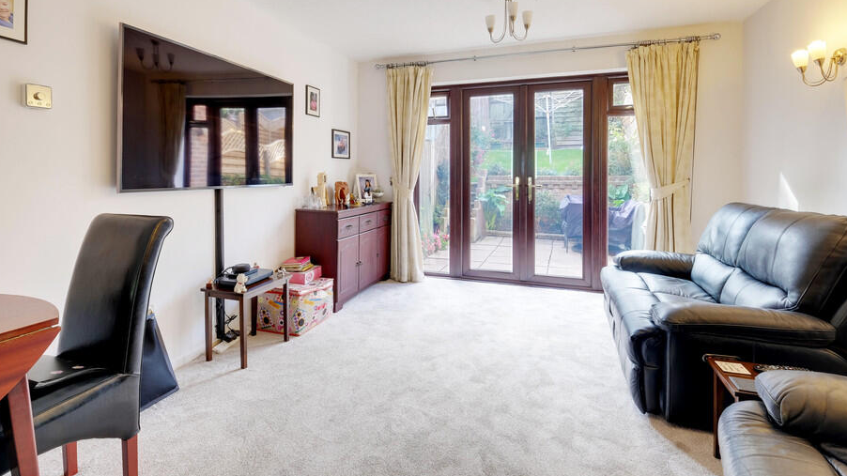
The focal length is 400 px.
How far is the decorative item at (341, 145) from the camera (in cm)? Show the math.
Edge pixels: (341, 130), (341, 159)
True span: about 30.7 cm
Span in the image = 159 - 130 = 29 px
Distance from the camera = focal length * true span / span in the image = 400 * 30.7 / 29 = 423.4 cm
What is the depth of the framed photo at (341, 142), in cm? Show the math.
Edge pixels: (341, 130), (341, 158)
True span: about 30.5 cm
Span in the image = 158 - 130 = 28 px
Distance from the camera = focal length * true span / span in the image = 400 * 30.5 / 28 = 435.7 cm
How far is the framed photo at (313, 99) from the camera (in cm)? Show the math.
Edge pixels: (313, 86), (312, 116)
True span: about 28.5 cm
Span in the image = sqrt((313 - 312)^2 + (116 - 86)^2) = 30 px
Distance from the camera = focal length * true span / span in the image = 400 * 28.5 / 30 = 380.0 cm
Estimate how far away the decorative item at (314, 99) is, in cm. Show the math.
Edge pixels: (313, 86), (313, 116)
True span: about 28.5 cm
Span in the image = 116 - 86 = 30 px
Distance from the camera = focal length * true span / span in the image = 400 * 28.5 / 30 = 380.0 cm
